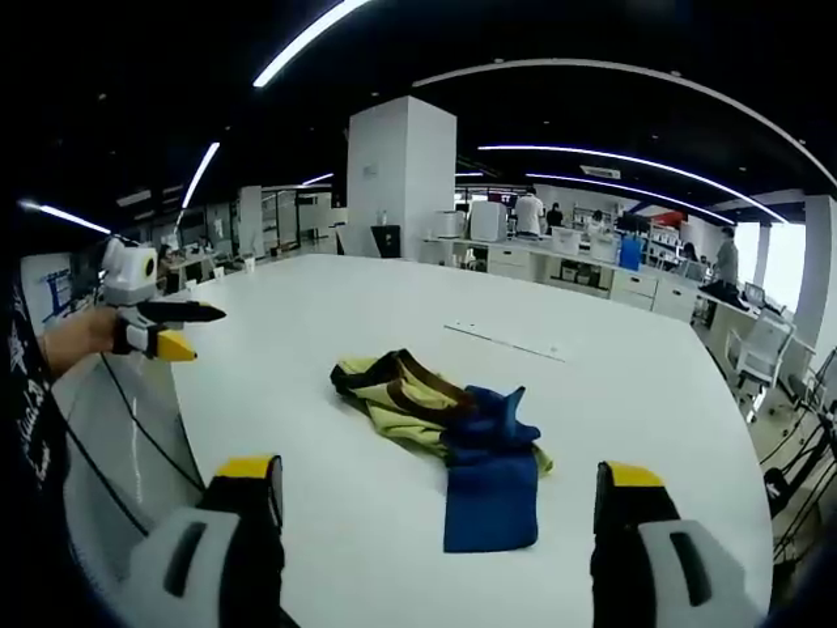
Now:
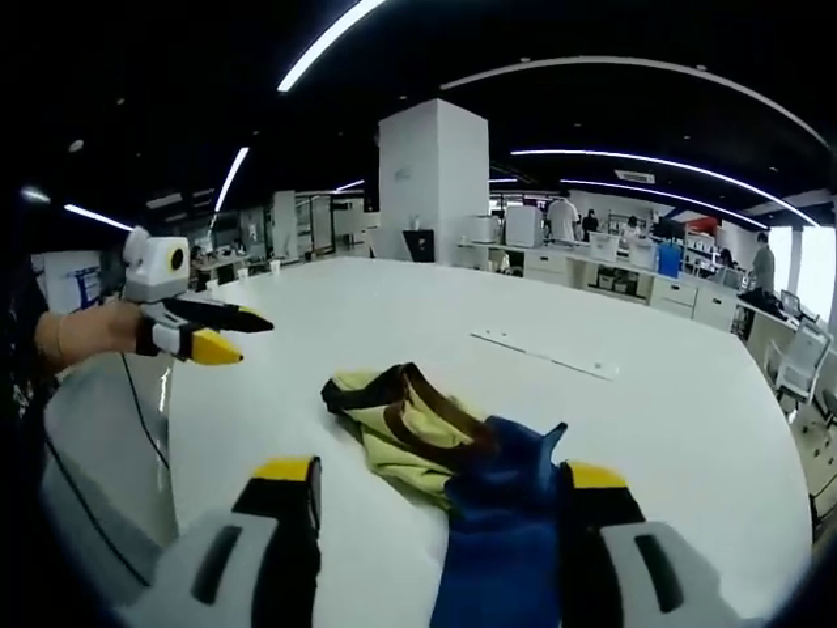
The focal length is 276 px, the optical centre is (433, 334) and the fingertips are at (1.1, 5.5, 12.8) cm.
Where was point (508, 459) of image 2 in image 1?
[484, 414]
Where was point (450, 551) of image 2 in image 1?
[450, 485]
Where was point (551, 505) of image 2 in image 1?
[519, 447]
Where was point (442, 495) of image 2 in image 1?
[439, 445]
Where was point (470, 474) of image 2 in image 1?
[457, 427]
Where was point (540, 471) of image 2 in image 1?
[508, 422]
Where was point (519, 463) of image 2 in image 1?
[492, 417]
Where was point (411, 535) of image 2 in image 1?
[418, 477]
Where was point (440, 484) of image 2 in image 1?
[436, 437]
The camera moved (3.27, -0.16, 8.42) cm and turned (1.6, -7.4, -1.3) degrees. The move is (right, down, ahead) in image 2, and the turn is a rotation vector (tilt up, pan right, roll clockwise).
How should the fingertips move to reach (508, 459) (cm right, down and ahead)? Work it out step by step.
Match in image 1: (484, 414)
Lens distortion: too large to triangulate
Depth ≈ 20.4 cm
Right of the camera ≈ 6.1 cm
Down from the camera ≈ 10.2 cm
From the fingertips = (right, down, depth) - fingertips = (6.1, 10.2, 20.4) - (1.1, 5.5, 12.8) = (5.0, 4.7, 7.6) cm
Between the fingers? no
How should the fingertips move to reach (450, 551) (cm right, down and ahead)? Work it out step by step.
Match in image 1: (450, 485)
Lens distortion: too large to triangulate
Depth ≈ 15.9 cm
Right of the camera ≈ 1.3 cm
Down from the camera ≈ 16.2 cm
From the fingertips = (right, down, depth) - fingertips = (1.3, 16.2, 15.9) - (1.1, 5.5, 12.8) = (0.2, 10.7, 3.1) cm
Between the fingers? no
